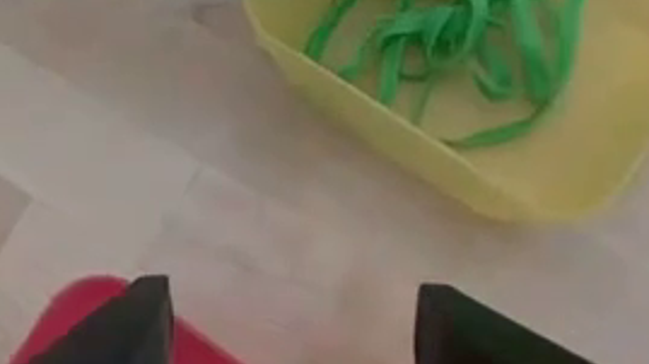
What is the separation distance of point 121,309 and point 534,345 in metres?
0.046

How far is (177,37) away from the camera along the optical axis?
30.7 centimetres

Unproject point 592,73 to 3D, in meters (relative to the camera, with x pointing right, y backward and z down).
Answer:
(0.097, -0.300, -0.040)

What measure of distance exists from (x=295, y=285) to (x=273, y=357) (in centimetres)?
2.7

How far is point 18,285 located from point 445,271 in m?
0.159

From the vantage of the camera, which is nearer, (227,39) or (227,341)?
(227,341)

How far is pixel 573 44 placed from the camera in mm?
289

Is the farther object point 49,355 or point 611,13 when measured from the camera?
point 611,13

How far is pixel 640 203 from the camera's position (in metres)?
0.291

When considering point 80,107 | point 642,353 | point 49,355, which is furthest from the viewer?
point 80,107

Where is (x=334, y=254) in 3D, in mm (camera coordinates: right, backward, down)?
(3, -288, 26)

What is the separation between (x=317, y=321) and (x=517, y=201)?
81mm

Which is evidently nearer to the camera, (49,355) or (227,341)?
(49,355)

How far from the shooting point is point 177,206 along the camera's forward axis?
29.2 cm

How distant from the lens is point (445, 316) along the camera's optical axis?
0.096m

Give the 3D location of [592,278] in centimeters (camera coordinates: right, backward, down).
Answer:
(9.2, -28.6, 3.3)

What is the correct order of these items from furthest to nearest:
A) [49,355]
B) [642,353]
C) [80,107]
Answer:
[80,107] > [642,353] > [49,355]

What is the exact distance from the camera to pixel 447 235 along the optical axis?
28.9cm

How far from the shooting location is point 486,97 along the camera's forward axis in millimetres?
299

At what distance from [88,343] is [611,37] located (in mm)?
268

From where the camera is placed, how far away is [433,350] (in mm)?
100

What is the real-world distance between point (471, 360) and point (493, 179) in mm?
209

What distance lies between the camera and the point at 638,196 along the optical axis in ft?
0.956
